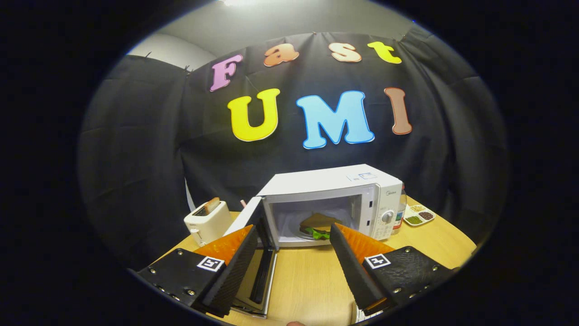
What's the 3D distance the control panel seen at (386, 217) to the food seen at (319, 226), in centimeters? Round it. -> 21
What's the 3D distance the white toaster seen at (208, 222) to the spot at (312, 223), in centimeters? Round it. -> 35
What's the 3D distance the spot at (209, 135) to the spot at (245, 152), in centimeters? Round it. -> 28
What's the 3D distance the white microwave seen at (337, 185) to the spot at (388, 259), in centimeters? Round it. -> 30
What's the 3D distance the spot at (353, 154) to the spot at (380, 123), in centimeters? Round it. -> 23
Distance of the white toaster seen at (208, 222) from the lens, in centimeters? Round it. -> 41
